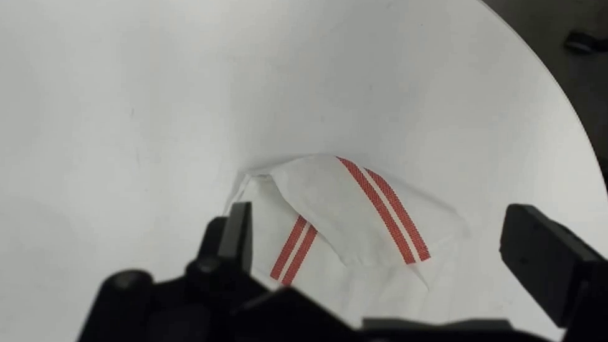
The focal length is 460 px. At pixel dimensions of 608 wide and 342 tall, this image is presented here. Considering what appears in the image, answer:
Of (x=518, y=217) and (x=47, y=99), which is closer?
(x=518, y=217)

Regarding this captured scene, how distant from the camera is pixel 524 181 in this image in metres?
0.481

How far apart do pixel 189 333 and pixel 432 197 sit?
40.4 centimetres

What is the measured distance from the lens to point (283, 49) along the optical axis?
43.2 centimetres

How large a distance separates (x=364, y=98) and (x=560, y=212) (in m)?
0.247

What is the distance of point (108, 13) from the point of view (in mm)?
416

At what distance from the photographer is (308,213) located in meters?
0.482

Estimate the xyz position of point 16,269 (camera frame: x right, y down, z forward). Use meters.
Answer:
(-0.311, 0.107, 0.487)

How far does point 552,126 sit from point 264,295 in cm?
45.2

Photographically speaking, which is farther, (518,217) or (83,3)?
(83,3)

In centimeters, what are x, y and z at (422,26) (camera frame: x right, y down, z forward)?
(11.0, -13.5, 43.0)

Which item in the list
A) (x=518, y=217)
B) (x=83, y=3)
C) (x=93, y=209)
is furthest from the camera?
(x=93, y=209)

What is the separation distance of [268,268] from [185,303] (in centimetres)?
39.7

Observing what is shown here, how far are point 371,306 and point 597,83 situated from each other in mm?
1099

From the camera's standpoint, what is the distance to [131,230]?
1.575ft

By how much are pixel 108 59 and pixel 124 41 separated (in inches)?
0.92

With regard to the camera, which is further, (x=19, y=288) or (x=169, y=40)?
(x=19, y=288)

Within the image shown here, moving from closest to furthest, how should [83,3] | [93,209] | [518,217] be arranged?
[518,217] → [83,3] → [93,209]

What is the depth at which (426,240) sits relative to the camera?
49.7 centimetres

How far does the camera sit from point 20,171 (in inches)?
17.93

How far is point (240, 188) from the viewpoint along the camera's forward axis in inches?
18.37

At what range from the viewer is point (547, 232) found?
139 millimetres

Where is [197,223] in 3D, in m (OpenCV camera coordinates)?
(-0.112, 0.056, 0.481)
